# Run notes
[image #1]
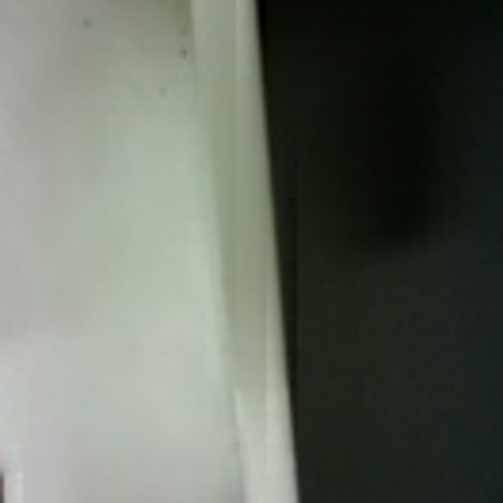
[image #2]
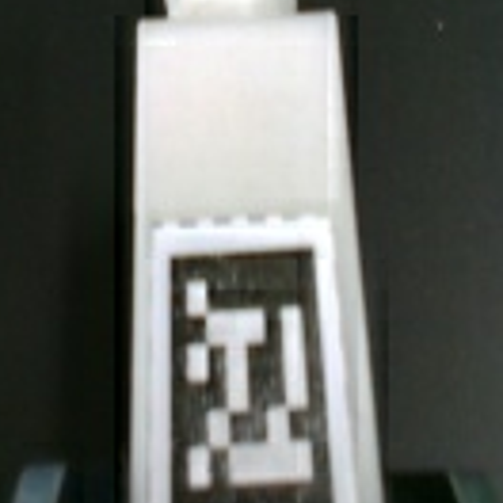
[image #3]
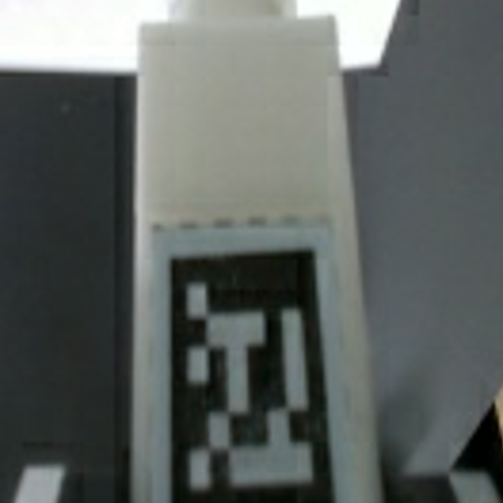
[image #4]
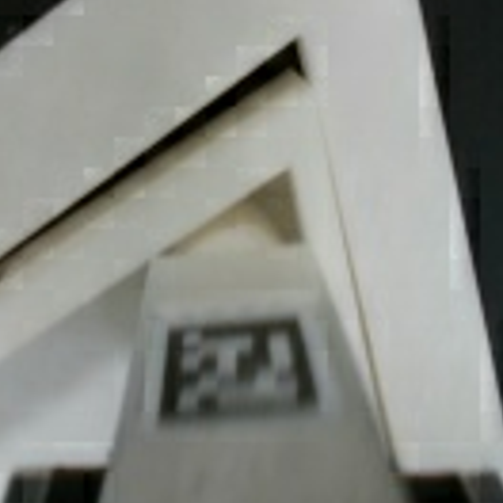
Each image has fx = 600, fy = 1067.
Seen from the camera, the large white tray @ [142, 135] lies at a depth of 11.0 centimeters.
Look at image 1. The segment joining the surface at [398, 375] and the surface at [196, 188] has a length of 4.2 centimeters.
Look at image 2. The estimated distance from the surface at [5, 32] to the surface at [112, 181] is 3.2 centimeters.
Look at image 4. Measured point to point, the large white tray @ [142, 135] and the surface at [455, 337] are 6.3 centimeters apart.
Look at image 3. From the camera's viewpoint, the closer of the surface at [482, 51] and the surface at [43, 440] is the surface at [482, 51].
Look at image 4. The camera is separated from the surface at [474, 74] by 13.6 centimeters.
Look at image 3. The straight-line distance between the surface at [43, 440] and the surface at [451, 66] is 23.0 centimeters.
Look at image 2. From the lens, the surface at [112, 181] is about 11.5 centimeters away.
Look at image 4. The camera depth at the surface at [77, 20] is 10.7 centimeters.
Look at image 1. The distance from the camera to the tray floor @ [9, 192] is 9.1 centimeters.
